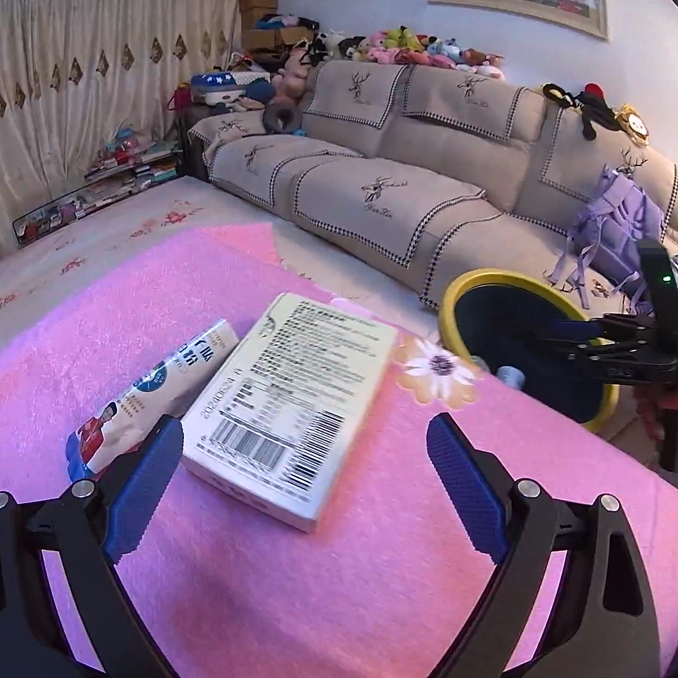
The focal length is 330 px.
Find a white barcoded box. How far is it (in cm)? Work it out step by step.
Location: (293, 402)
Edges: (220, 367), (357, 433)
Apparent size = √((357 - 220)² + (433 - 367)²) = 152 px
Real size ≈ 6.8 cm
Depth = focal length × real size / apparent size = 330 × 6.8 / 152 = 14.8 cm
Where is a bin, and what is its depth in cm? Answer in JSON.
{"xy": [466, 284], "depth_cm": 33.1}
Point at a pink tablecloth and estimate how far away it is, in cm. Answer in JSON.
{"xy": [249, 580], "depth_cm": 11.3}
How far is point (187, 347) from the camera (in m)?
0.153
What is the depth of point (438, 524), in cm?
13.0
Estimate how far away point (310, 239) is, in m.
1.303
